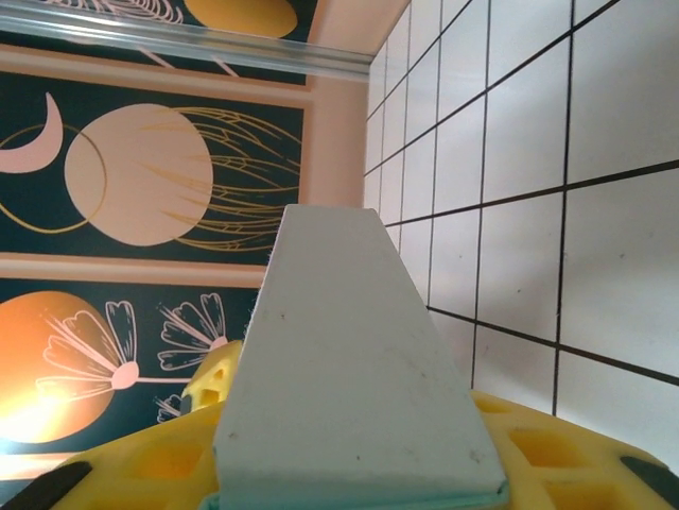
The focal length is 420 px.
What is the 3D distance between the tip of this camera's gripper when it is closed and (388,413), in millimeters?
31

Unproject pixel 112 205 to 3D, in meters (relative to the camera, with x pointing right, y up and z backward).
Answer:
(-0.406, 0.097, -0.747)

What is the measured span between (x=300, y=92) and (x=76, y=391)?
685 mm

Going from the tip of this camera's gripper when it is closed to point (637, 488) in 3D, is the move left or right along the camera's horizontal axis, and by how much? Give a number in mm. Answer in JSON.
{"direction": "right", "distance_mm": 37}

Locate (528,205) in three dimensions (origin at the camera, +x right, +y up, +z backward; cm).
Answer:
(13.6, 3.9, -29.9)

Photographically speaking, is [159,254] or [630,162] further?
[159,254]

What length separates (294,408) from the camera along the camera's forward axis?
0.212ft

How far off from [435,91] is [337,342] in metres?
0.451

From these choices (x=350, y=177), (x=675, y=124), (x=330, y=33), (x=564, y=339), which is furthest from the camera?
(x=350, y=177)

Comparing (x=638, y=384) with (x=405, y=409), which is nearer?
(x=405, y=409)

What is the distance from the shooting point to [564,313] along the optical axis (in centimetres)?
25.9

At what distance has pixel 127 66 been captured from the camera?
743mm

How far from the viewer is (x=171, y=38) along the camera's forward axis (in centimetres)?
73.7

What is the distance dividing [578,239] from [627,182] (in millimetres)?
43

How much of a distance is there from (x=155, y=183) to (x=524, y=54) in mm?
652

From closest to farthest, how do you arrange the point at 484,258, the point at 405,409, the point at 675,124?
the point at 405,409, the point at 675,124, the point at 484,258

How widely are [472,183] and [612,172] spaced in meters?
0.153

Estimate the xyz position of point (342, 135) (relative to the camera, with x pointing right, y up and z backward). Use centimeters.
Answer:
(0.6, 24.1, -81.5)

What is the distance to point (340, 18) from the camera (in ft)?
2.236

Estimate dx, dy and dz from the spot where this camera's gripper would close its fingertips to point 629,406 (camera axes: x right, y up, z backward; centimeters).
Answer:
(14.6, -4.1, -11.9)

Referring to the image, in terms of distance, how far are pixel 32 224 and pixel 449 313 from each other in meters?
0.727

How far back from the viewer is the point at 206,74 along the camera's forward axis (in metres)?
0.770

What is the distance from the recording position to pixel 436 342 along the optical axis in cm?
8.4

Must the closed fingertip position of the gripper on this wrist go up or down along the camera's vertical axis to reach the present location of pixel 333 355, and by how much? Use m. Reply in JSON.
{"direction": "up", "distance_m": 0.017}

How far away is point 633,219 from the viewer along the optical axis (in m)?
0.214

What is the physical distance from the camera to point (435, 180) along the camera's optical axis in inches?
18.02

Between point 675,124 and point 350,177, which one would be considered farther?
point 350,177
